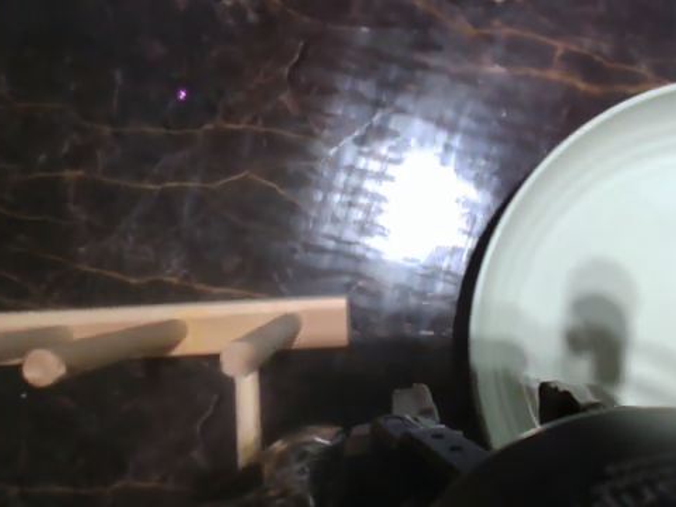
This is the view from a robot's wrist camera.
the dish depth estimate - 24.9cm
